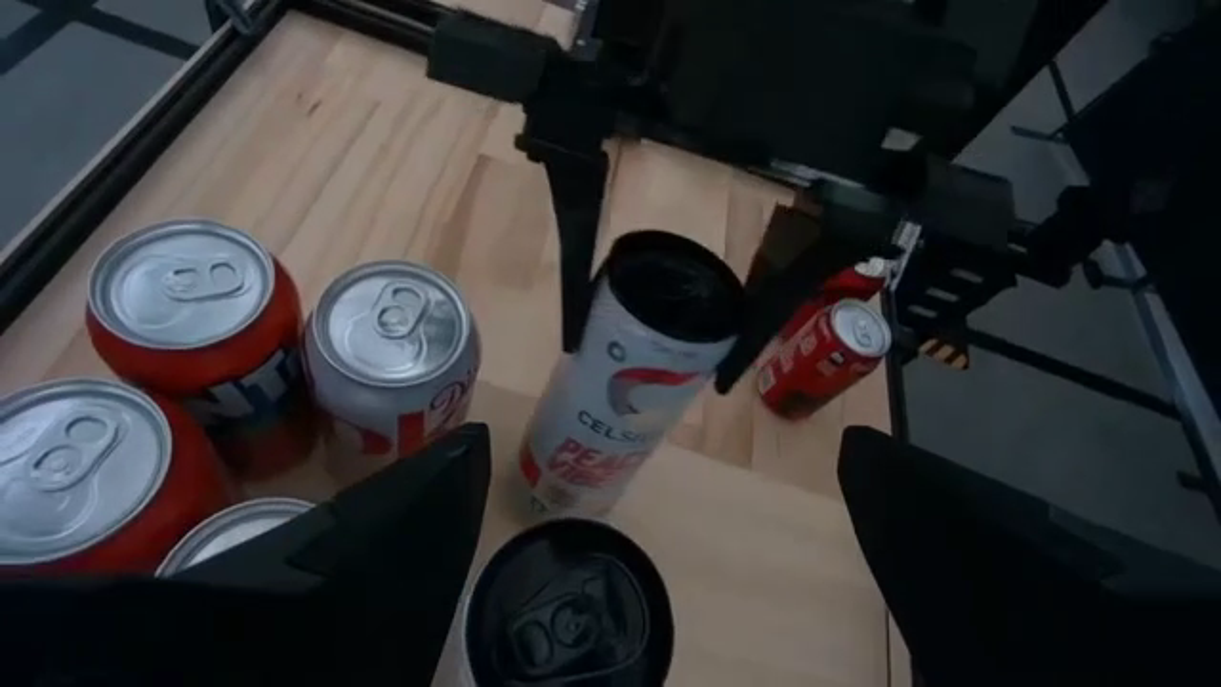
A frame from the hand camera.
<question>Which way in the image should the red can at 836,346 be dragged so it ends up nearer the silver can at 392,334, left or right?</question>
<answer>left</answer>
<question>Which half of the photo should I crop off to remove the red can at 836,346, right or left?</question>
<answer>right</answer>
